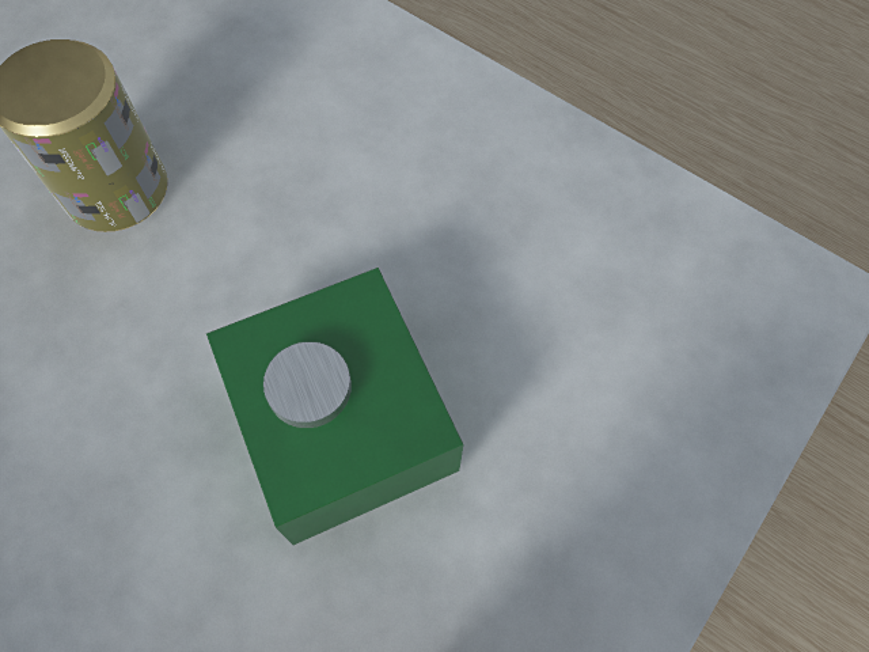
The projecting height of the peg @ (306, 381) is 1.1 cm.
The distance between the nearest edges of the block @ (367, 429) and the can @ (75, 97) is 13.1 cm.
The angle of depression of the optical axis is 65 deg.
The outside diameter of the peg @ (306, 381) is 4.6 cm.
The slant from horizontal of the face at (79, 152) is 90 deg.
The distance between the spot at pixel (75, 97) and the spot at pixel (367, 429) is 25.7 cm.
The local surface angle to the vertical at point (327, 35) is 90 deg.
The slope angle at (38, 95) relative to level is 0 deg.
